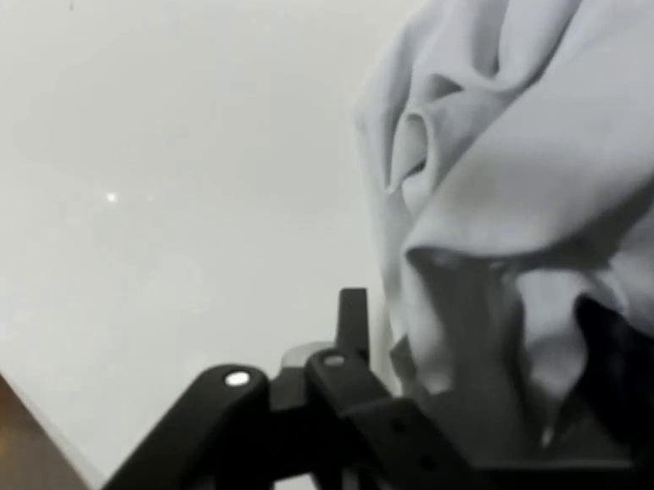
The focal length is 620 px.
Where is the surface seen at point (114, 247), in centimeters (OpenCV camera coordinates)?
(-7.9, 0.1, 23.6)

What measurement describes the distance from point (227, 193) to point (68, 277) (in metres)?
0.084

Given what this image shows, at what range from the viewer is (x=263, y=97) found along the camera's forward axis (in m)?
0.191

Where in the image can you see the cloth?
[640, 122]

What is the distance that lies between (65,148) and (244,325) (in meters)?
0.089

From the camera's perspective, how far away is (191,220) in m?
0.220

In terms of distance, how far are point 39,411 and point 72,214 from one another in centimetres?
11.0

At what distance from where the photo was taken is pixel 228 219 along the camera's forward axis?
0.215 m

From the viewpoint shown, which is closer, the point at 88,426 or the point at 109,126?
the point at 109,126

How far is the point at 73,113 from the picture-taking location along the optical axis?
21.6 centimetres

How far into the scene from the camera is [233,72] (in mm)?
191

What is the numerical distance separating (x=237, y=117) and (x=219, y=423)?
0.119 metres

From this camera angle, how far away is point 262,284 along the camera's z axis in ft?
0.727

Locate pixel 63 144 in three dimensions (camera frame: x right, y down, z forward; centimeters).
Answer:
(-9.2, -3.5, 22.3)

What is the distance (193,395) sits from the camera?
0.359 feet

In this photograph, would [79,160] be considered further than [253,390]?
Yes

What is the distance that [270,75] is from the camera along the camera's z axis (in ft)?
0.616

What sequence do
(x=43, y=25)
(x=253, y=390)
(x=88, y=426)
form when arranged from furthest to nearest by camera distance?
(x=88, y=426), (x=43, y=25), (x=253, y=390)
